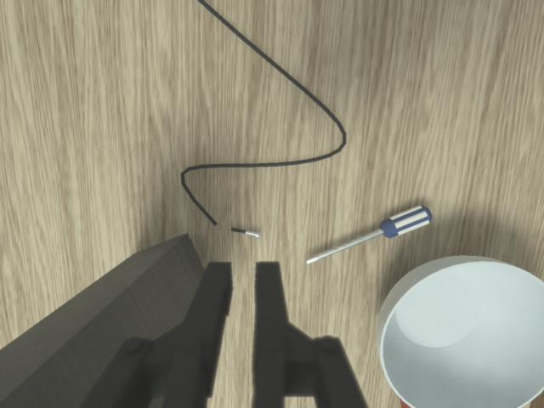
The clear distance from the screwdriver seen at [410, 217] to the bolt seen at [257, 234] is 5 cm.
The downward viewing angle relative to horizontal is 79°.
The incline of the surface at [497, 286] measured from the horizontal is 47°.
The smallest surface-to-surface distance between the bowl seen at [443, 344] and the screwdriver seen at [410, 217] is 3 cm.
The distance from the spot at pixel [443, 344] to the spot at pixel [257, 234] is 21 cm.
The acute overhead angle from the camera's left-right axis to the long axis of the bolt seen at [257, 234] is 11°.
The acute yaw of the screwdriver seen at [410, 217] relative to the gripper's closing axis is 24°.
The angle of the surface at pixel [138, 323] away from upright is 0°.
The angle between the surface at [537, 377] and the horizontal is 85°.
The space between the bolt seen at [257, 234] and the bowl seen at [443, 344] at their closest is 12 cm.
